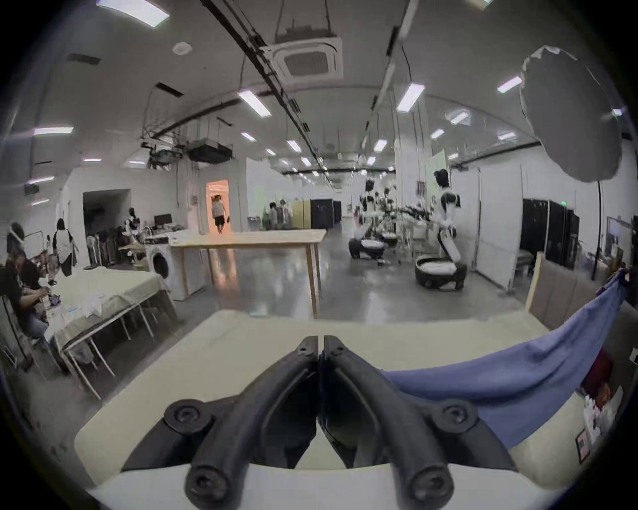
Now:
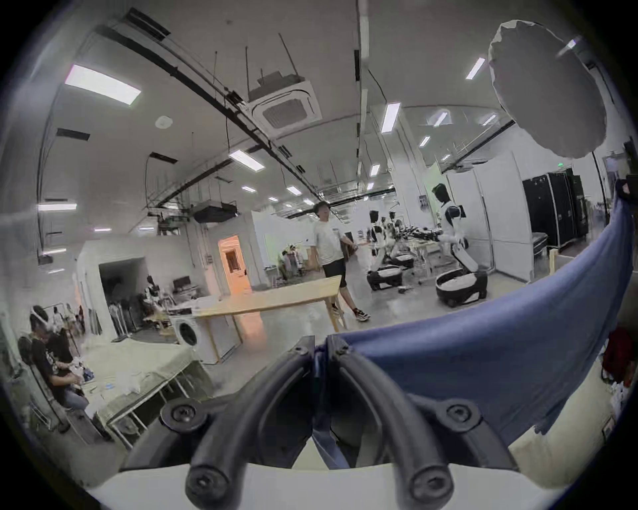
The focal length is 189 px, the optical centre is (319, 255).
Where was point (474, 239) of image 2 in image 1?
[462, 236]
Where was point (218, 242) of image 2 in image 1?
[206, 184]
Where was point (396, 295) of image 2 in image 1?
[375, 266]
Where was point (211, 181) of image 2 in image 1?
[212, 121]
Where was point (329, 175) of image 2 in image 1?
[332, 140]
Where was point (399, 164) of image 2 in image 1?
[406, 146]
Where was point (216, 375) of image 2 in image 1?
[182, 311]
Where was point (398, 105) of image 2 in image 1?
[421, 88]
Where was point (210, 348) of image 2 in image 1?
[180, 283]
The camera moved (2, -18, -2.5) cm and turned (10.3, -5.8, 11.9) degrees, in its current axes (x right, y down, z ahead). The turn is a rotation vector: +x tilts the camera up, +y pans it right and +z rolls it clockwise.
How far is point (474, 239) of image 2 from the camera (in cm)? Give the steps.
Match in image 1: (462, 236)
Lens distortion: too large to triangulate
Depth by eye ≈ 280.7 cm
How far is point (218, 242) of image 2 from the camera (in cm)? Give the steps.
Match in image 1: (206, 184)
Lens distortion: too large to triangulate
Depth by eye ≈ 718.3 cm
